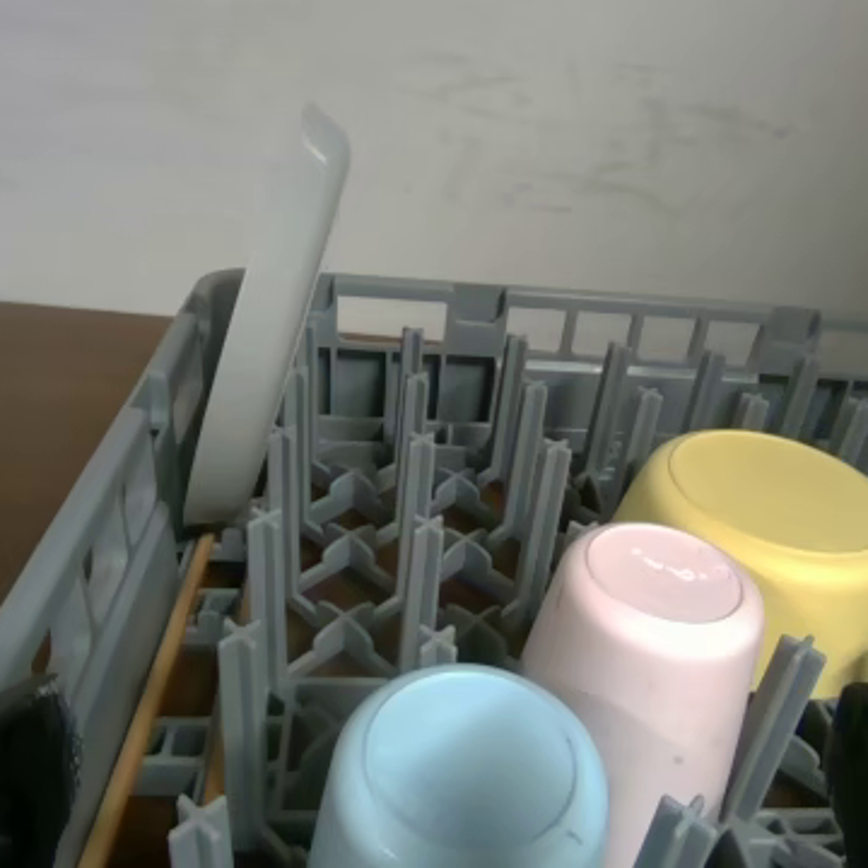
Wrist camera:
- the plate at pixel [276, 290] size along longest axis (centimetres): 16.2
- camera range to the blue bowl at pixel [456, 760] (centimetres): 16.1
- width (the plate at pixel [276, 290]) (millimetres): 23
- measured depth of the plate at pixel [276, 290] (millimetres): 270
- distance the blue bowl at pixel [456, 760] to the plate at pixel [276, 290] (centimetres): 17.1
